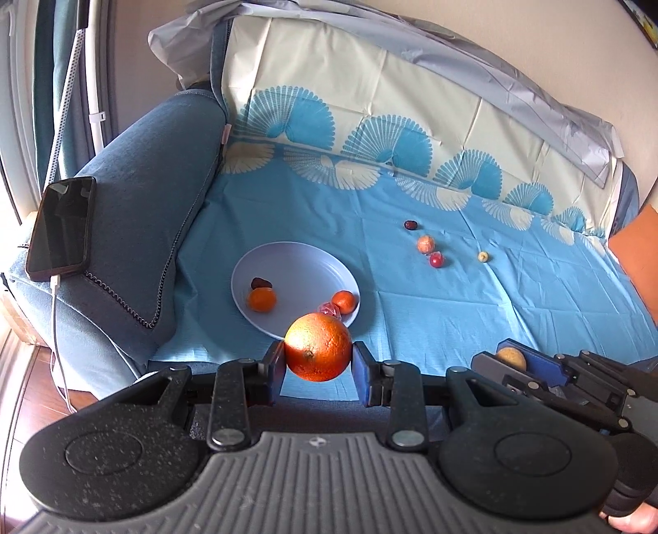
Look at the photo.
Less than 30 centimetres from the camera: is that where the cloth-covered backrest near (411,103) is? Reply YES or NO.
NO

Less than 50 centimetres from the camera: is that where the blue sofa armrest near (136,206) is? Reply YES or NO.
YES

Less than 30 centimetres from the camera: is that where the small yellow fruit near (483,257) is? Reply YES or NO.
NO

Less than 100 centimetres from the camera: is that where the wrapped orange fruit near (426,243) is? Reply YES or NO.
YES

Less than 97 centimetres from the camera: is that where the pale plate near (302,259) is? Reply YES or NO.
YES

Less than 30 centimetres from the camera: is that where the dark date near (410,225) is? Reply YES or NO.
NO

